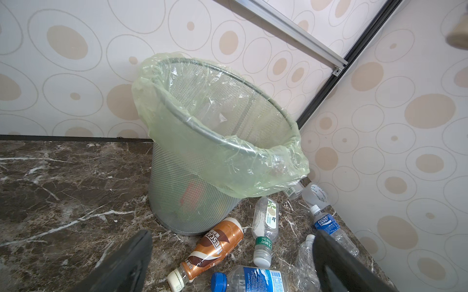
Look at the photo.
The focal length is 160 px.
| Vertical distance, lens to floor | 15.3 inches. |
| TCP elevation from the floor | 11.7 inches. |
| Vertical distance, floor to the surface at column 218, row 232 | 2.2 inches. |
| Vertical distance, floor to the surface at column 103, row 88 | 4.9 inches. |
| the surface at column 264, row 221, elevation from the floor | 2.1 inches. |
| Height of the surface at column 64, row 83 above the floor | 4.8 inches. |
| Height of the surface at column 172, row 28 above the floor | 11.7 inches. |
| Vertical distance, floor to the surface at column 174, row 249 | 0.0 inches. |
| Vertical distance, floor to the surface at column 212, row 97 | 8.7 inches. |
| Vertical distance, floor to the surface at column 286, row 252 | 0.0 inches. |
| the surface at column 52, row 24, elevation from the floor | 9.1 inches. |
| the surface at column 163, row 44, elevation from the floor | 10.2 inches. |
